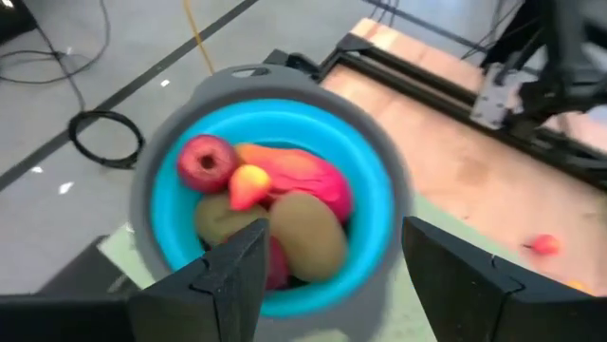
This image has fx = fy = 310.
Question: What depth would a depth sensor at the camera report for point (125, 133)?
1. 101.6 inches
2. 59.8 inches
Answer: 2.

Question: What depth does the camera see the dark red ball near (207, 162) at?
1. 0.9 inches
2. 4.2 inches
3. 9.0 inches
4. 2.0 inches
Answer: 3.

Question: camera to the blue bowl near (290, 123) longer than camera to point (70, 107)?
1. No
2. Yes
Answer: 1.

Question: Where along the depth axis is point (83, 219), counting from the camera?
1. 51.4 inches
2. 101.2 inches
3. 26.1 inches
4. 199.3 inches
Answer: 1.

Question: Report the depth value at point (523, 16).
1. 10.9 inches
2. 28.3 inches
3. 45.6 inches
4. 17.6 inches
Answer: 2.

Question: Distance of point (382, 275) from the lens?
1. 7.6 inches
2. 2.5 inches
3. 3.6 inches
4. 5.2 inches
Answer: 1.

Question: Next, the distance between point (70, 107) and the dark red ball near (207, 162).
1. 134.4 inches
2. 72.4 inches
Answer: 2.

